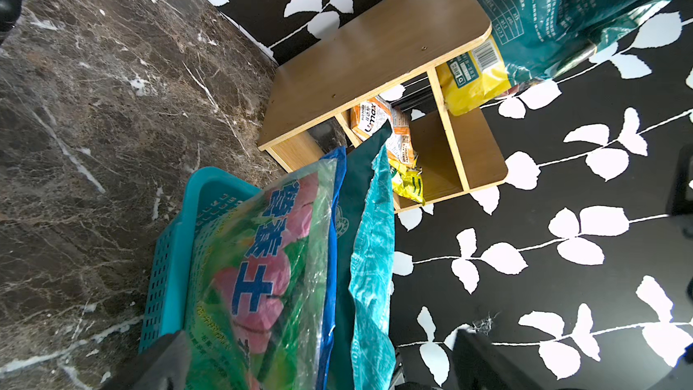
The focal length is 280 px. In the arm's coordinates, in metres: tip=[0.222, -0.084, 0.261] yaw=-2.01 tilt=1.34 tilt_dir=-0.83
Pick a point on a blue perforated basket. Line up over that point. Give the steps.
Blue perforated basket: at (216, 192)
Where the gripper would land: (34, 381)
Error right in the image ≈ 0.035 m
Error up in the image ≈ 0.142 m
Image right, in the arm's axes = (cos(yaw), sin(yaw)) = (cos(-2.01), sin(-2.01)) = (-0.425, -0.905)
Image up, in the arm's axes = (-sin(yaw), cos(yaw)) = (0.905, -0.425)
Move = error right · image right + error up · image up = 0.035 · (-0.425, -0.905) + 0.142 · (0.905, -0.425) = (0.114, -0.092) m
Target = tip + move = (0.222, -0.084) + (0.114, -0.092) = (0.336, -0.176) m
Distance to move = √(0.114² + (-0.092)²) = 0.146 m
Lined up before the move (within 0.02 m)? 0.146 ≥ 0.02, so no
